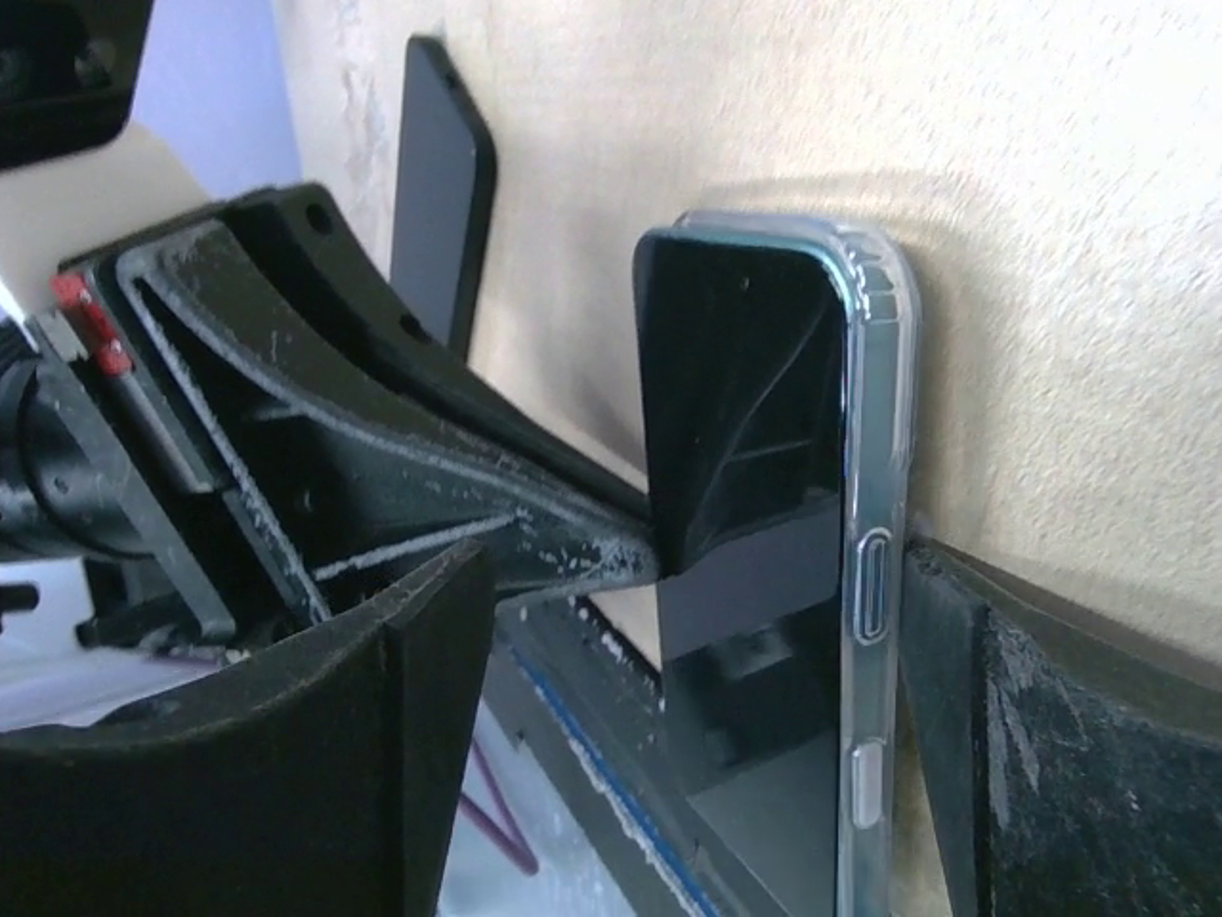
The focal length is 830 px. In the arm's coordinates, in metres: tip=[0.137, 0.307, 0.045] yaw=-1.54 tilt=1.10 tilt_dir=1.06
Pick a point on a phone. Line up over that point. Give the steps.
Phone: at (778, 306)
Where the gripper would land: (767, 534)
Error right in the picture: about -0.001 m
Error up in the picture: about 0.043 m
Picture right, in the arm's axes = (cos(yaw), sin(yaw)) = (cos(-1.54), sin(-1.54)) = (0.031, -1.000)
Picture up, in the arm's axes = (-sin(yaw), cos(yaw)) = (1.000, 0.031)
Move = error right * picture right + error up * picture up = -0.001 * (0.031, -1.000) + 0.043 * (1.000, 0.031) = (0.043, 0.002) m
Goal = tip + move = (0.137, 0.307) + (0.043, 0.002) = (0.180, 0.309) m
Length of the move = sqrt(0.043^2 + 0.002^2) = 0.043 m
Already lined up (within 0.02 m)? 0.043 >= 0.02, so no
